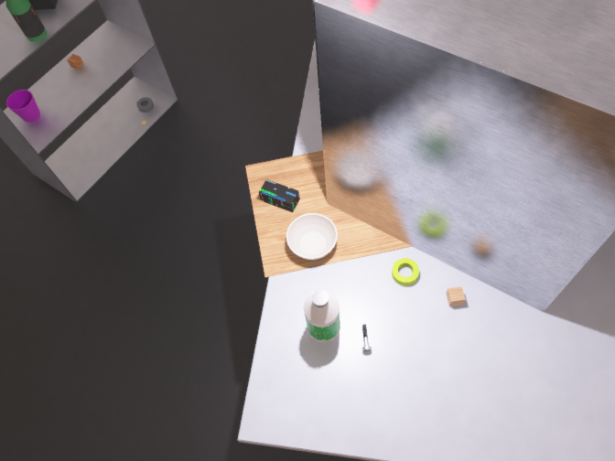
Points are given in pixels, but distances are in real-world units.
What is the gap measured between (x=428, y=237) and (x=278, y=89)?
1340 mm

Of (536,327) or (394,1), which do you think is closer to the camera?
(394,1)

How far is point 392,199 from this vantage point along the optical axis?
43.39 inches

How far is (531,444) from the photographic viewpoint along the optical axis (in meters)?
1.010

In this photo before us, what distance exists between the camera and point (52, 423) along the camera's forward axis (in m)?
1.712

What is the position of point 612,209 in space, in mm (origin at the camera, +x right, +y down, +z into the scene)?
(431, -29, 786)

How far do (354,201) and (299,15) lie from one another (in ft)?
5.161

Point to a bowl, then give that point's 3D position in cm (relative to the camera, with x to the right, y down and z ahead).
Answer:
(311, 236), at (0.9, 1.3, 123.5)

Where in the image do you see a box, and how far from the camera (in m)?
[279,196], 1.250 m

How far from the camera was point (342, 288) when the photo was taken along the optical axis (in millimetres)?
1178

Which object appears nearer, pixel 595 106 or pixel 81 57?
pixel 595 106

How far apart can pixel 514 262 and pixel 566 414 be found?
29.7 centimetres

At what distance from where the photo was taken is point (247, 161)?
212.6 cm

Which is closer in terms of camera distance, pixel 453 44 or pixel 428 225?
pixel 453 44

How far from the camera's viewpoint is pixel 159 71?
2186 millimetres

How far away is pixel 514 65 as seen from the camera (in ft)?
2.323

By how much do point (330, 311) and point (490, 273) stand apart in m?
0.343

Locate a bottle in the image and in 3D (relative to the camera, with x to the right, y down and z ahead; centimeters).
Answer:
(322, 316), at (2.8, 15.5, 101.7)

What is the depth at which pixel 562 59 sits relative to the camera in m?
0.707

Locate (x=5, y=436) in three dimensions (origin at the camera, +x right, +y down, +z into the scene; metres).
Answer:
(-0.911, 0.622, 1.704)
